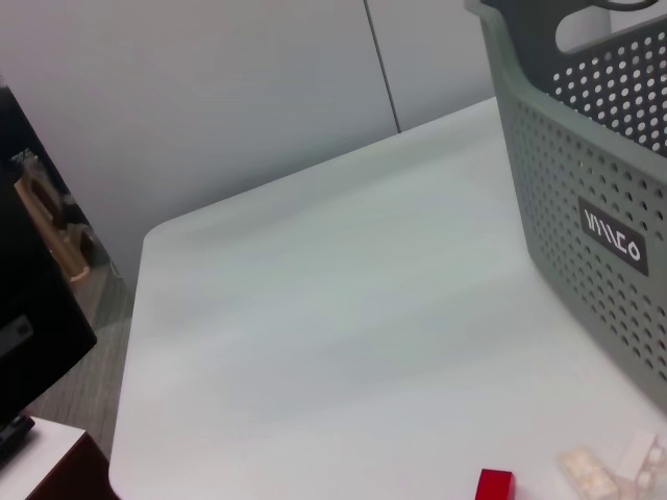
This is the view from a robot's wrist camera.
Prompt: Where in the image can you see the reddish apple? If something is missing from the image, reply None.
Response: None

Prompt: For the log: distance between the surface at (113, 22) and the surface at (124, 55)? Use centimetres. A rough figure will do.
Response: roughly 4 cm

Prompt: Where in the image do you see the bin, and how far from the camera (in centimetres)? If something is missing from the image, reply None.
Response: (594, 186), 30 cm

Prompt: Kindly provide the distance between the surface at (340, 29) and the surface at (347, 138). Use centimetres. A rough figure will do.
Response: roughly 13 cm

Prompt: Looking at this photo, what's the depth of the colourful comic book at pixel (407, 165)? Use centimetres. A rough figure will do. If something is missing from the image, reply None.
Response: None

